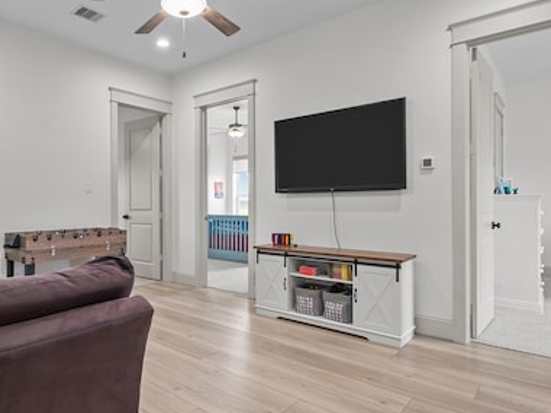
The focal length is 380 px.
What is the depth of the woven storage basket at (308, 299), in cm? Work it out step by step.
Endpoints: (310, 285), (310, 315)
True span ≈ 29.1 cm
Span in pixels = 315 - 285 = 30 px
Depth = focal length × true span / span in pixels = 380 × 29.1 / 30 = 368.6 cm
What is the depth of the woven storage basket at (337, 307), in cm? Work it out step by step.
Endpoints: (337, 292), (337, 322)
True span ≈ 27.0 cm
Span in pixels = 322 - 292 = 30 px
Depth = focal length × true span / span in pixels = 380 × 27.0 / 30 = 342.0 cm
